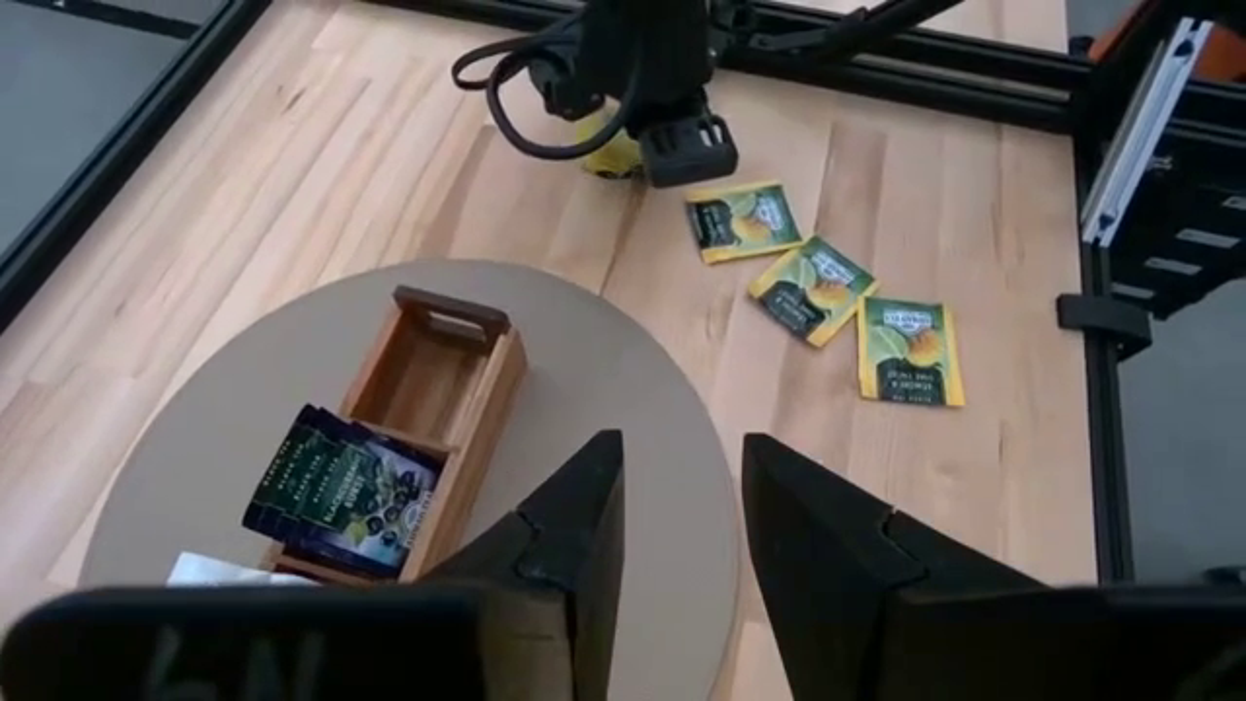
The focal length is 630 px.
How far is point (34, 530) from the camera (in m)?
0.37
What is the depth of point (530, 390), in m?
0.41
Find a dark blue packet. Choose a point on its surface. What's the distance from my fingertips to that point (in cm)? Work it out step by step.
Where the fingertips would meet: pixel (686, 466), depth ≈ 11.0 cm
Dark blue packet: pixel (343, 478), depth ≈ 32.7 cm
Forward = object depth − fingertip depth = 32.7 − 11.0 = 21.7 cm
Right of the fingertips ≈ -15.8 cm
Down from the fingertips ≈ 4.4 cm
Straight-line distance = √(forward² + right² + down²) = √(21.7² + (-15.8)² + 4.4²) = 27.2 cm
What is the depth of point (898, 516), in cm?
7.3
